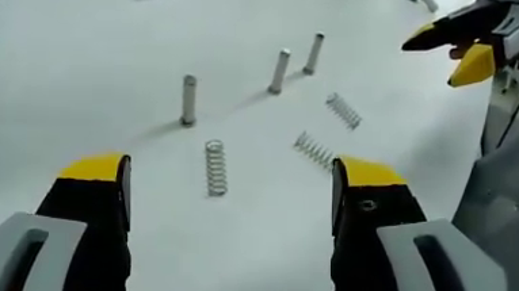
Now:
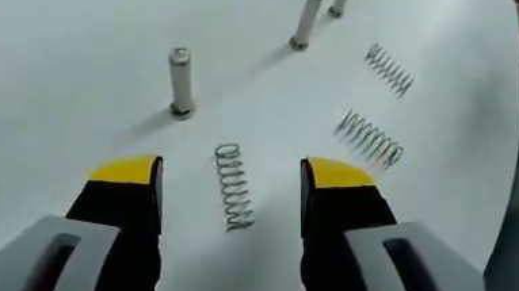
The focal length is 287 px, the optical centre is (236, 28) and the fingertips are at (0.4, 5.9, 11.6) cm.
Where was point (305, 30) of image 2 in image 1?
[279, 81]
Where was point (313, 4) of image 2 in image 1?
[283, 63]
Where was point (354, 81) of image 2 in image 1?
[313, 117]
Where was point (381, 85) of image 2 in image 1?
[336, 122]
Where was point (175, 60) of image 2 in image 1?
[187, 81]
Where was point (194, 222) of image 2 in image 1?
[186, 189]
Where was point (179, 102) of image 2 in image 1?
[186, 115]
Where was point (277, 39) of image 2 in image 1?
[258, 86]
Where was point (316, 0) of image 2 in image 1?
[285, 60]
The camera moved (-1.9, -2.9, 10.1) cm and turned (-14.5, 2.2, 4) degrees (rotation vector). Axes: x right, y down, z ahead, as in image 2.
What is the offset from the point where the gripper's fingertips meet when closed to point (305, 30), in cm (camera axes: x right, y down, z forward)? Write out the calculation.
Match in image 1: (279, 81)
Lens distortion: small
With the camera's turn undone = (279, 81) rotated by (14.5, -2.2, -4) degrees = (268, 5)
Parallax in x = 268 - 305 = -37 px
Pixels from centre = 268 - 236 = 32 px
Depth = (focal length × move right - pixels from centre × move ahead) / parallax = (287 × (-1.9) - 32 × 10.1) / (-37) = (-545.3 - 323.2) / (-37) = -868.5 / (-37) = 23.5 cm
Right of the camera ≈ 5.8 cm
Down from the camera ≈ 0.1 cm
Offset = (right, down, depth) - fingertips = (5.8, 0.1, 23.5) - (0.4, 5.9, 11.6) = (5.4, -5.8, 11.9) cm
Would closing now pinch that exact spot? no
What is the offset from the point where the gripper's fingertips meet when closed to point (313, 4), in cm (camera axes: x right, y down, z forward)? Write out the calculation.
Match in image 1: (283, 63)
Lens distortion: small
With the camera's turn undone = (283, 63) rotated by (14.5, -2.2, -4) degrees = (272, -13)
Parallax in x = 272 - 313 = -41 px
Pixels from centre = 272 - 236 = 36 px
Depth = (focal length × move right - pixels from centre × move ahead) / parallax = (287 × (-1.9) - 36 × 10.1) / (-41) = (-545.3 - 363.6) / (-41) = -908.9 / (-41) = 22.2 cm
Right of the camera ≈ 6.2 cm
Down from the camera ≈ -1.9 cm
Offset = (right, down, depth) - fingertips = (6.2, -1.9, 22.2) - (0.4, 5.9, 11.6) = (5.8, -7.8, 10.6) cm
Would closing now pinch that exact spot? no
